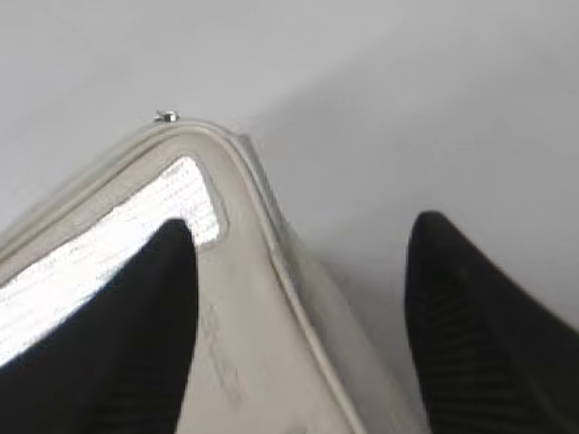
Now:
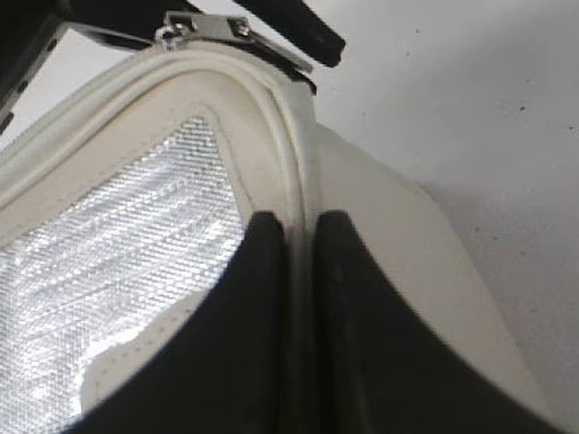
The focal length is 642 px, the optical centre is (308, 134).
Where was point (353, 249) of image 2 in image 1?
on the gripper
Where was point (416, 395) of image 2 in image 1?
on the gripper
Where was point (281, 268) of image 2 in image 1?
on the gripper
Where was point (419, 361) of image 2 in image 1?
on the gripper
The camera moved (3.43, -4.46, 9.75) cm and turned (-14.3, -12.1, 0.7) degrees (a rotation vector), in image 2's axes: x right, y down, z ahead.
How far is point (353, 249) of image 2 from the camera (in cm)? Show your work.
In image 1: it moves with the camera, so can't triangulate
Estimated depth ≈ 10.1 cm
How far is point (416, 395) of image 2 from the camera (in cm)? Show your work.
In image 1: it moves with the camera, so can't triangulate
Estimated depth ≈ 6.7 cm
